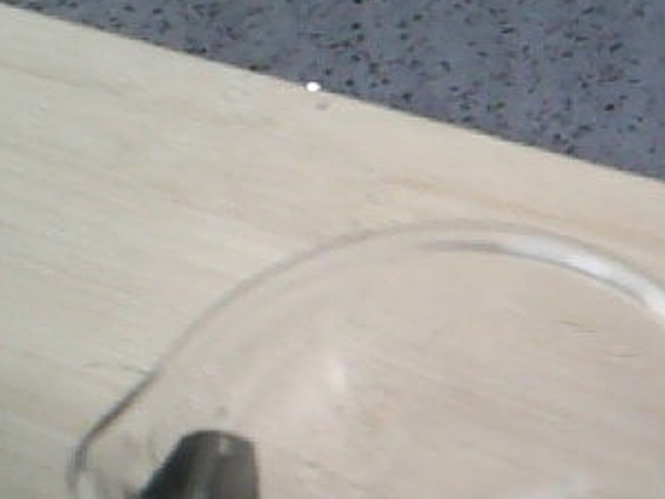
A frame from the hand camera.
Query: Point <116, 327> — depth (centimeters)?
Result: Somewhere near 16.9cm.
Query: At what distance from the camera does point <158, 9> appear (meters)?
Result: Point <158, 9> sits about 0.261m away.
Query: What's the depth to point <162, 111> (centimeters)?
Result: Approximately 20.5cm.
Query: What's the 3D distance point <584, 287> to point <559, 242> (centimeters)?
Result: Approximately 1.1cm.
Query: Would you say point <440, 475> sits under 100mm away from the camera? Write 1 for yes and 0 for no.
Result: 0
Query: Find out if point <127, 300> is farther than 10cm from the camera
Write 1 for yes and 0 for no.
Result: 1
